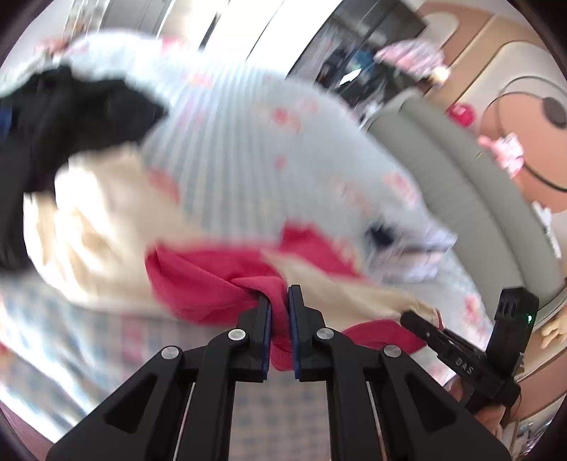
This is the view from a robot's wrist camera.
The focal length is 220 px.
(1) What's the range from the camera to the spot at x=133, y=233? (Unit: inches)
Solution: It's about 6.8 inches away.
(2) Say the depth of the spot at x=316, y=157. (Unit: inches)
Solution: 25.7 inches from the camera.
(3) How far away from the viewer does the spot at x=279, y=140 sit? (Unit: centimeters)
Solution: 57.5 centimeters.
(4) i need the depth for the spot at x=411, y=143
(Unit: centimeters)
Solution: Maybe 93.6 centimeters.
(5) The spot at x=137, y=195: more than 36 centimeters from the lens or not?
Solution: no
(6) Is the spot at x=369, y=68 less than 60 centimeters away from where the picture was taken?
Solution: no
